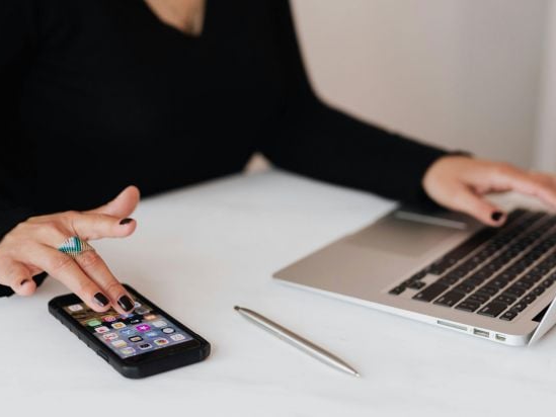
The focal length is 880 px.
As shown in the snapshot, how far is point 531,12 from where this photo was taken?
2.57 m

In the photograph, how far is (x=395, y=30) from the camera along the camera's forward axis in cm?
233

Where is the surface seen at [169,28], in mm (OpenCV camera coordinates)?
(-141, -234, 1145)

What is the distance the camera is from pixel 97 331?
0.74 meters

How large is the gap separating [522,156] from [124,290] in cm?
214

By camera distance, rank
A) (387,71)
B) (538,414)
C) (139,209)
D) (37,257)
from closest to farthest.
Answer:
(538,414) → (37,257) → (139,209) → (387,71)

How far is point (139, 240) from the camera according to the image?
993 mm

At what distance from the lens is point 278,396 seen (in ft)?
2.18

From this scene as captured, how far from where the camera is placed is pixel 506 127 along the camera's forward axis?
8.73 feet

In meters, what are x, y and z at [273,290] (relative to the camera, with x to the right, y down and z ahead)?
(0.00, 0.08, 0.86)

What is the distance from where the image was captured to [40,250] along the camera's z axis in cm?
79

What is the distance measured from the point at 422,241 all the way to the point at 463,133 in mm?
1678

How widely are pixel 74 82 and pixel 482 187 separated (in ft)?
1.75

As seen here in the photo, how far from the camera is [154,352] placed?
703mm

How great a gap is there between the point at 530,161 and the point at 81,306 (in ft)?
7.14

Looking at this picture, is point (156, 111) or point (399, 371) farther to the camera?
point (156, 111)

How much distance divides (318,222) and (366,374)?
0.38 m

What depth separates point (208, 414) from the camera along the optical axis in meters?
0.64

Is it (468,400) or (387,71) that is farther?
(387,71)

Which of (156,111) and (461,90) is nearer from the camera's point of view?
(156,111)

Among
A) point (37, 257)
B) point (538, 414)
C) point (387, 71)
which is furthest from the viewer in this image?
point (387, 71)

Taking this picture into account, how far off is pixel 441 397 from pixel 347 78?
170 cm

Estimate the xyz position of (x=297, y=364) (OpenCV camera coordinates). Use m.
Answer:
(0.02, 0.13, 0.71)
